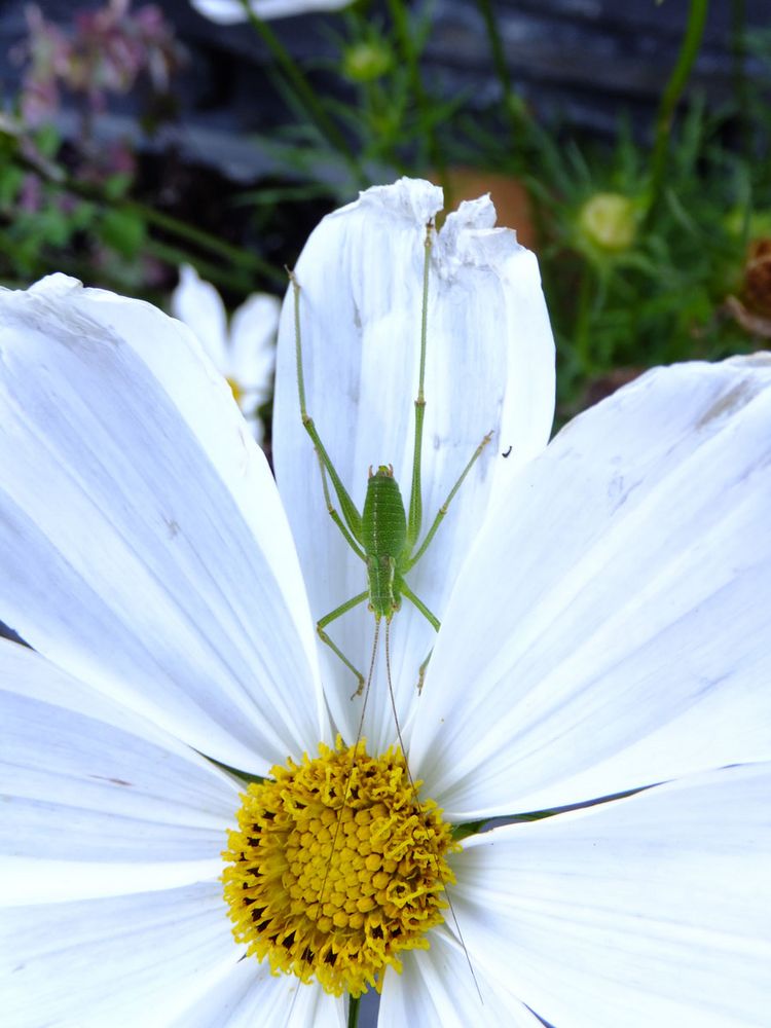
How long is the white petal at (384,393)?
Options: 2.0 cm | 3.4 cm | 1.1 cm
3.4 cm
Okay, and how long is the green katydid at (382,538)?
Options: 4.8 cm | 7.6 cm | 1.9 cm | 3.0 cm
4.8 cm
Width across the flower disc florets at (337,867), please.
1.5 cm
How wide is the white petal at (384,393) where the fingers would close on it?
1.7 cm
